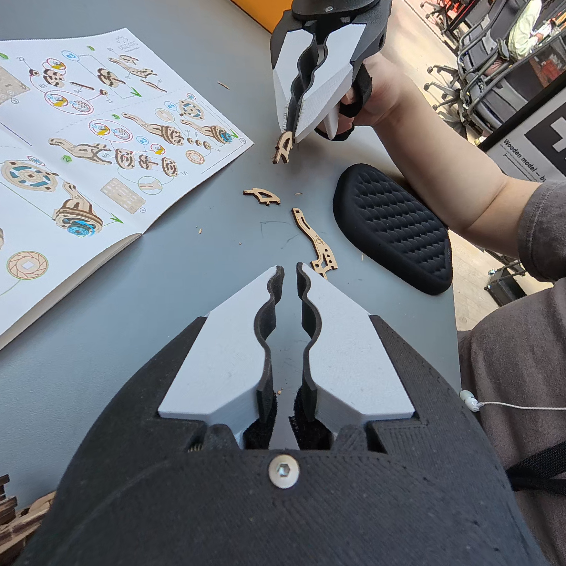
the surface at (383,267) depth (mm):
288
the surface at (63,252) depth from viewpoint (mm):
141
estimated depth of the surface at (535,15) (mm):
2123
farther-by the surface at (480,264) vs the surface at (12,501) (mm):
1995
3D distance between the surface at (535,15) and the surface at (63,252) (mm):
3651
the surface at (320,12) depth (mm):
209
